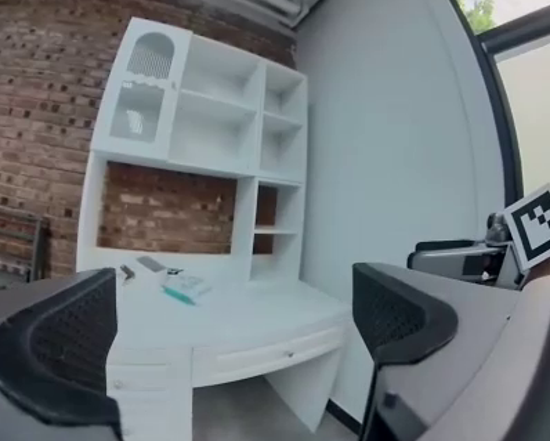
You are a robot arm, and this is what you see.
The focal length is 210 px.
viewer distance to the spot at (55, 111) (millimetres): 613
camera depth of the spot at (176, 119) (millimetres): 916
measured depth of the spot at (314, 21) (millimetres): 1185
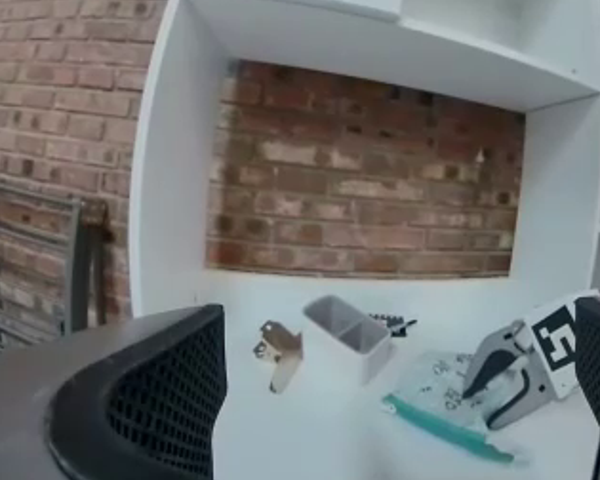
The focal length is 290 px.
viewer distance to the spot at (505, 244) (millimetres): 666
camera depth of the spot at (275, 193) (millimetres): 653
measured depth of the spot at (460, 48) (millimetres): 299
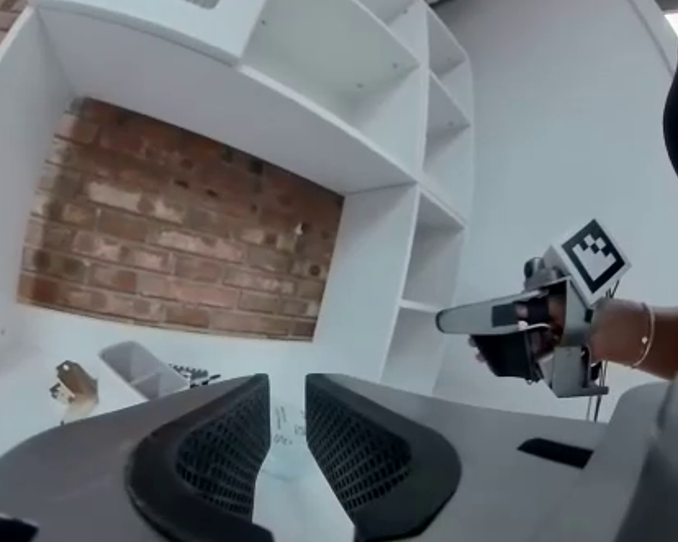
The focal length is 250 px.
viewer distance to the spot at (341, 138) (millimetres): 393
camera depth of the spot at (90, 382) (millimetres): 240
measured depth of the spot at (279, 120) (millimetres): 357
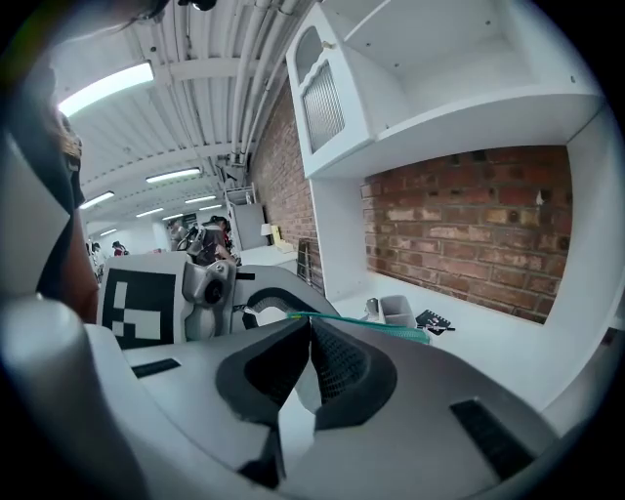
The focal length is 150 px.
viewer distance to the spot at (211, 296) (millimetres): 92
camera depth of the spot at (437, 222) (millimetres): 413
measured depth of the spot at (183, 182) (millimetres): 2827
